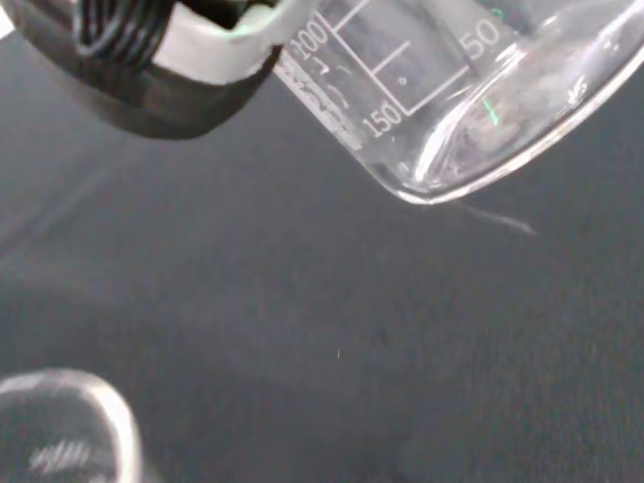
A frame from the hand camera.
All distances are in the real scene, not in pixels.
From point <475, 312>, how far is point <423, 372>? Round it.
About 3 cm.

Looking at this photo, what's the depth of point <423, 372>? Round it.
About 26 cm.

Give me the depth of point <72, 186>. Round it.
About 41 cm.

please estimate depth for point <346, 327>
Round it.
About 28 cm.

